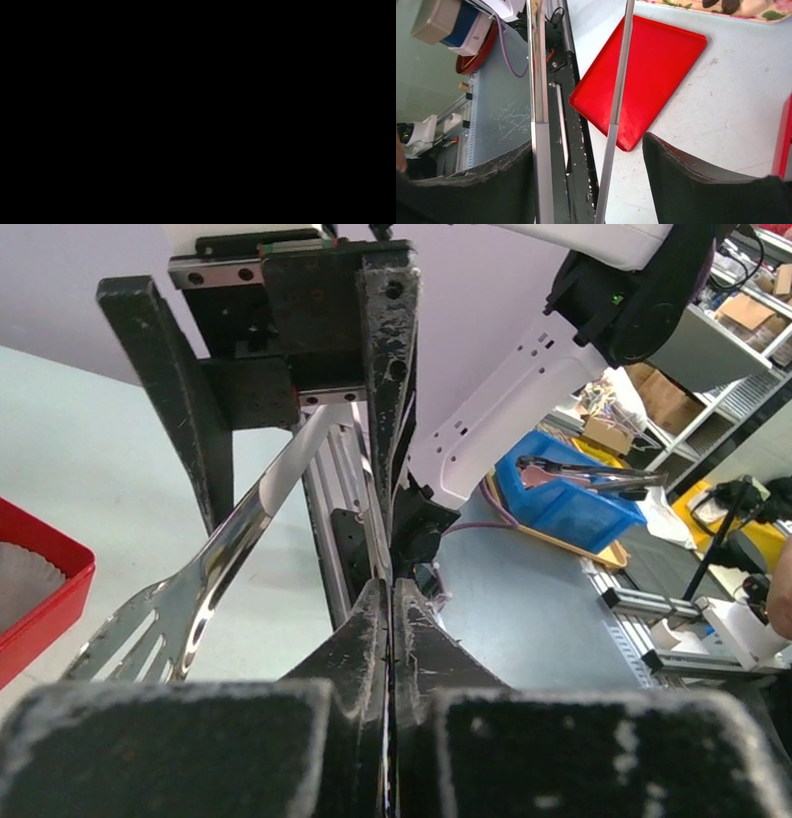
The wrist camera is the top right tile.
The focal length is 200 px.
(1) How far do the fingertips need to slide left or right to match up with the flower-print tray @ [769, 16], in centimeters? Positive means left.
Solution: -26
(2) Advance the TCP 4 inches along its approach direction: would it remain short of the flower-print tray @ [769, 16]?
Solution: yes
